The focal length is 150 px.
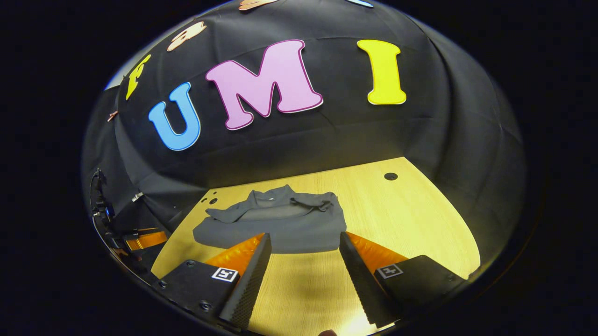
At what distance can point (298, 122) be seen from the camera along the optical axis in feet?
1.56

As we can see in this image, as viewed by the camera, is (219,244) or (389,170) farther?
(389,170)

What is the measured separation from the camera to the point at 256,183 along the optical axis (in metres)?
0.70

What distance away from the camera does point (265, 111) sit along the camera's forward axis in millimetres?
447

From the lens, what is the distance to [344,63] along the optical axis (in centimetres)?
33.0

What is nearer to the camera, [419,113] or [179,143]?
[419,113]

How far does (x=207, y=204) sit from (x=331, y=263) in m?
0.65

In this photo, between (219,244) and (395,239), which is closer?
(395,239)

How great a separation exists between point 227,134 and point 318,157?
1.218ft

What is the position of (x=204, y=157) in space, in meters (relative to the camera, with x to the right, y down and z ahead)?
(-0.428, -0.073, 0.573)

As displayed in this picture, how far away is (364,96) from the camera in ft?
1.32

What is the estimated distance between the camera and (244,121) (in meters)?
0.46

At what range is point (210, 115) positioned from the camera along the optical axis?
1.457 feet

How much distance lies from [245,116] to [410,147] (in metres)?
0.68

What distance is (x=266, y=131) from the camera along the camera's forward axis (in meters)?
0.50

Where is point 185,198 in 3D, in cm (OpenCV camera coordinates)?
(-71.1, 18.8, 71.2)

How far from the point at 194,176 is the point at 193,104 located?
43.7 centimetres

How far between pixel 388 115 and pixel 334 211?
426 mm

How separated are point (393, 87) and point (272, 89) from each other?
41.3 centimetres

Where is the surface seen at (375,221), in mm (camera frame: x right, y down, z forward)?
(198, 148, 339)

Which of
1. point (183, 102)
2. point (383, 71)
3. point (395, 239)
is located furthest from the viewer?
point (183, 102)

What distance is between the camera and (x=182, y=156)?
558mm

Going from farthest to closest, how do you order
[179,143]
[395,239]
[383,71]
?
[179,143], [383,71], [395,239]
